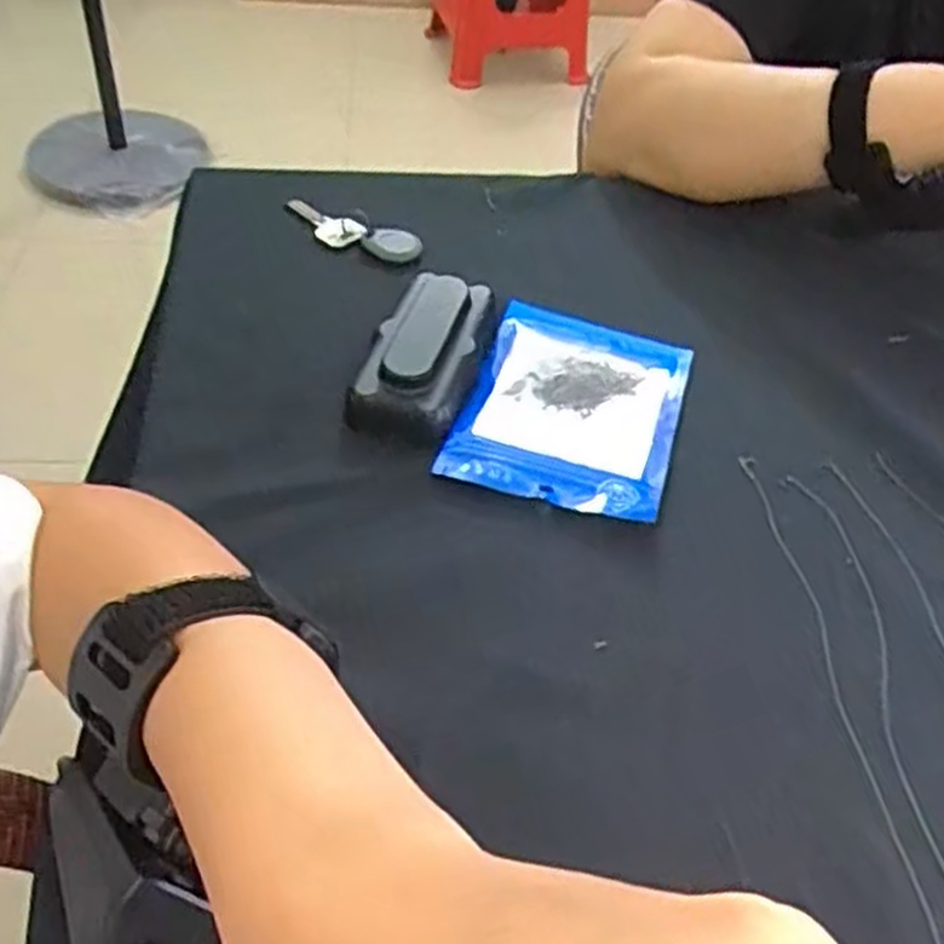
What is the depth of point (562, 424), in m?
0.443
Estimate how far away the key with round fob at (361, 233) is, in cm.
55.1
